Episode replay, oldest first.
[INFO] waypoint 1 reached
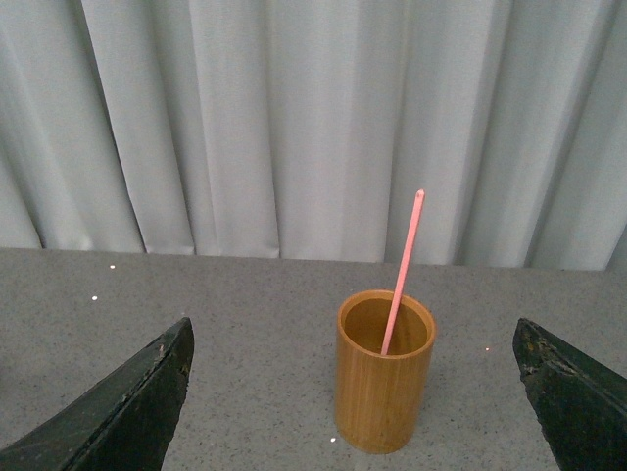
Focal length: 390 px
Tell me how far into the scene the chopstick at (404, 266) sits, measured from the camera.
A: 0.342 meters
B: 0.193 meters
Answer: A
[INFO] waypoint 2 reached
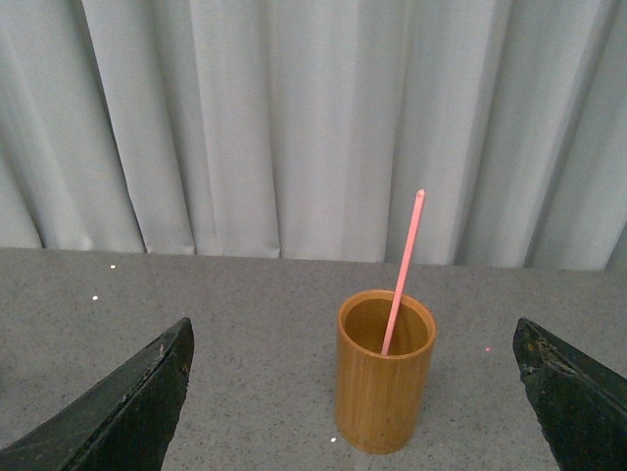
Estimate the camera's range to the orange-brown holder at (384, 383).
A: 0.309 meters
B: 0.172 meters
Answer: A
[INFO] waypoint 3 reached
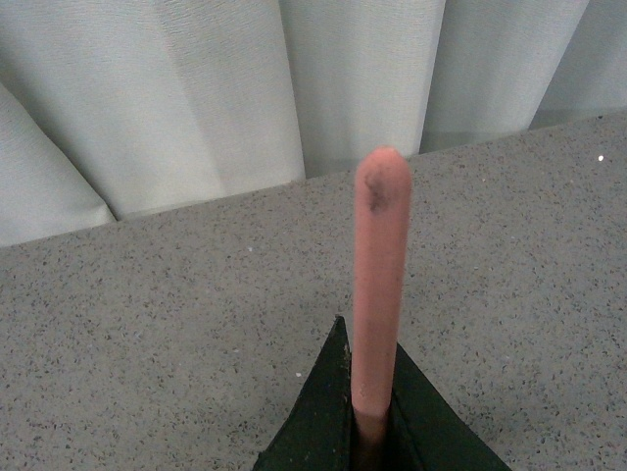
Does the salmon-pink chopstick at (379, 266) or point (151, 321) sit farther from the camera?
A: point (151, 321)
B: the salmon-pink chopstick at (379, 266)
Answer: A
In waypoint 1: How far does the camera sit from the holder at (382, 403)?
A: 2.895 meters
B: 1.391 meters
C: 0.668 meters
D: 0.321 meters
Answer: D
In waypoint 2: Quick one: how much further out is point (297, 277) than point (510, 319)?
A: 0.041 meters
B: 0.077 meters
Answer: B
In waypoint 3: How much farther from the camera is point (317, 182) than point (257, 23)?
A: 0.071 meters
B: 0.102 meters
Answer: B
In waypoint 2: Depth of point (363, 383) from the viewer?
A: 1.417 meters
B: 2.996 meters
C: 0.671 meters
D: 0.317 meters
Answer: D
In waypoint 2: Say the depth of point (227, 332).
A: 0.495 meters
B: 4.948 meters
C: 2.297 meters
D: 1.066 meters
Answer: A
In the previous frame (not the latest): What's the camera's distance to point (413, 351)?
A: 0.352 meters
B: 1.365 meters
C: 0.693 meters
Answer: A
